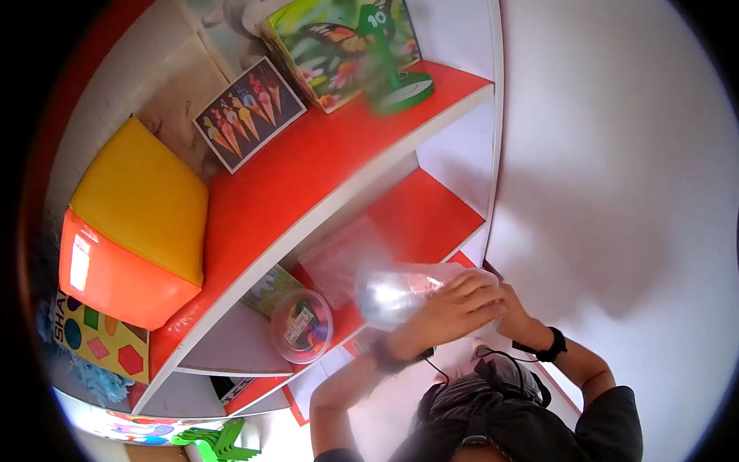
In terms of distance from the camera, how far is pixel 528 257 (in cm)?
51.7

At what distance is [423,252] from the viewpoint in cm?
55.0

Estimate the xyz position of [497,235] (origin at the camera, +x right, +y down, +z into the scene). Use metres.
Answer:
(0.370, 0.011, 0.632)

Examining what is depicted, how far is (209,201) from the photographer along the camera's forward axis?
1.048 ft

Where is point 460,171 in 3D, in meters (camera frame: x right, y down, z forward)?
(0.188, -0.127, 0.468)

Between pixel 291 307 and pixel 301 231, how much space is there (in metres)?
0.406

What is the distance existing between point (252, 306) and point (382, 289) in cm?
41.0

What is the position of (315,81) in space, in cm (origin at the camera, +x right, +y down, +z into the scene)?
(-7.1, -18.9, 25.7)

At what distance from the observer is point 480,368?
0.424 m

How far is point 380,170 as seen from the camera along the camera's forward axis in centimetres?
23.4

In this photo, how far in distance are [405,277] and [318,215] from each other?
0.155 meters

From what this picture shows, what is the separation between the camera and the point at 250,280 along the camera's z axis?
0.736ft

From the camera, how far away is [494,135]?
0.302 m

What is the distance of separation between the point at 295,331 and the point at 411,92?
0.505m

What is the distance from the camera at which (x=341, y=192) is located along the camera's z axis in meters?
0.227

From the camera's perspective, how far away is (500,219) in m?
0.558
